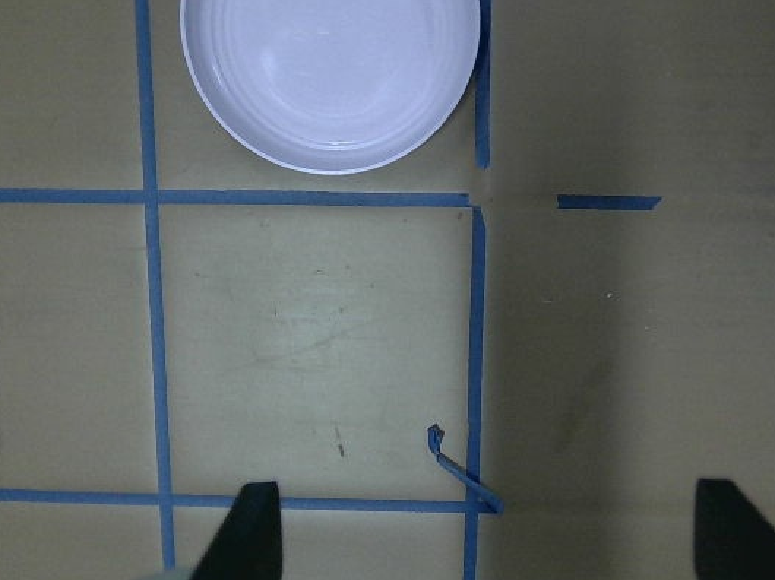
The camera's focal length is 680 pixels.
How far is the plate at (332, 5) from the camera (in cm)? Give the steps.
True size ≈ 19.9 cm
Edges: (182, 32), (478, 32)
Size in the image = 478 − 182 = 296 px
Distance from the camera = focal length × true size ÷ size in the image = 680 × 19.9 ÷ 296 = 45.7 cm
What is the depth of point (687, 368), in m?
0.51
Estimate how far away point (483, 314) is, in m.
0.50
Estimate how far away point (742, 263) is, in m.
0.49
